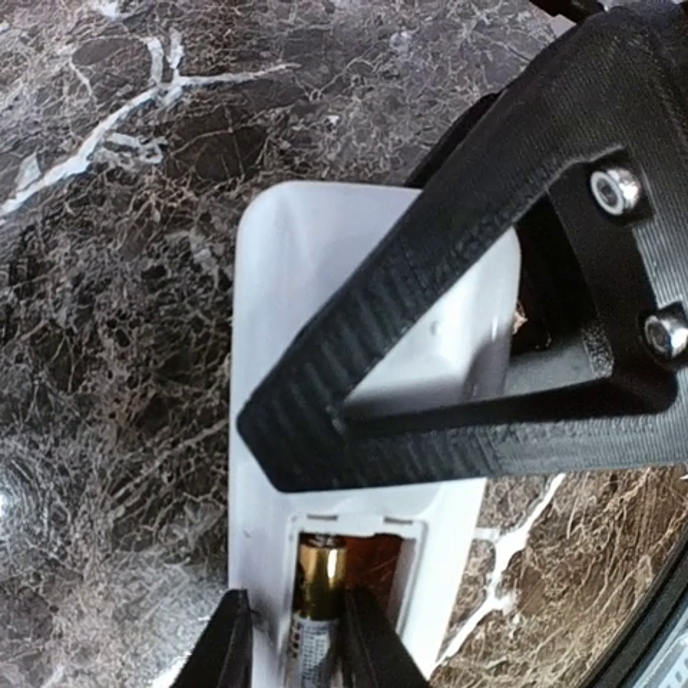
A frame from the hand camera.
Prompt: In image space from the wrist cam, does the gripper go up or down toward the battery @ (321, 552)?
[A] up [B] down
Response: A

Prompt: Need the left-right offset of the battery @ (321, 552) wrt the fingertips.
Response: Right 0.4 cm

